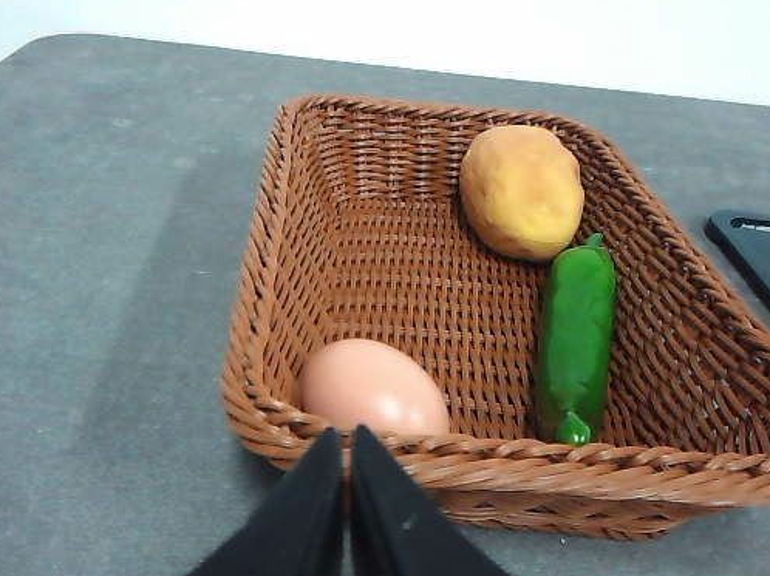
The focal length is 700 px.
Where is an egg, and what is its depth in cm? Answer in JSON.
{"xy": [357, 382], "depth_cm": 23.9}
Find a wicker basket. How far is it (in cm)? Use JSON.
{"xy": [364, 250], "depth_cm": 38.7}
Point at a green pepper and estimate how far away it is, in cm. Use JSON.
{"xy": [580, 289], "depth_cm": 31.5}
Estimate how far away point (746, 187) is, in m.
0.54
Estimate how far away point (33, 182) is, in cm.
42.8
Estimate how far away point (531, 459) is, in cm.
20.0
